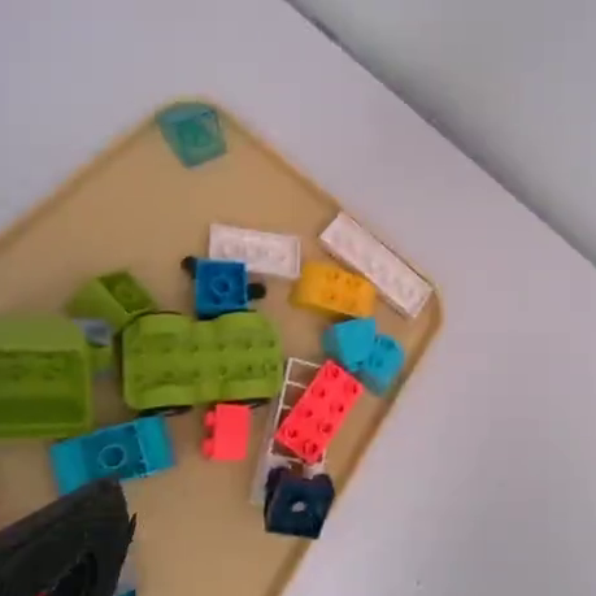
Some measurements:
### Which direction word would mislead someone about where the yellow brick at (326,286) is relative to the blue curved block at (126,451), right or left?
Left.

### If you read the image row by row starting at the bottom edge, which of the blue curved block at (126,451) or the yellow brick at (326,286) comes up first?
The blue curved block.

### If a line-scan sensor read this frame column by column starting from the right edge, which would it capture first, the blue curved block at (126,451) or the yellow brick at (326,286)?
The yellow brick.

